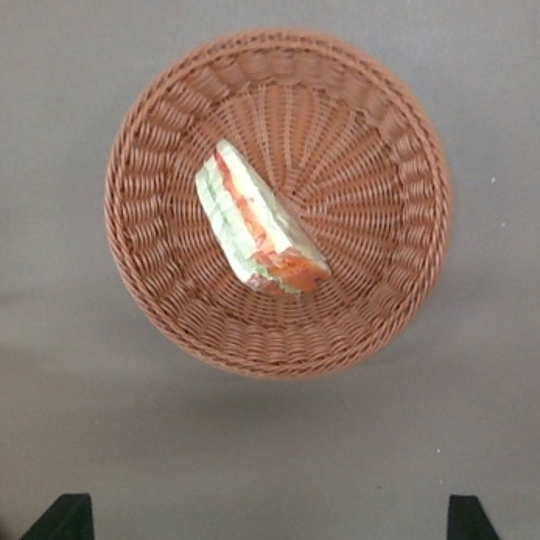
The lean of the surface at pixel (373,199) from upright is 86 deg.
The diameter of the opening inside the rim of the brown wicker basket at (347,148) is 275 millimetres.
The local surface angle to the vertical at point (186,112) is 37 deg.
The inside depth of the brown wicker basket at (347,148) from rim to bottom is 47 millimetres.
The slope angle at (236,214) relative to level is 47 deg.
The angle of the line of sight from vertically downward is 11 deg.
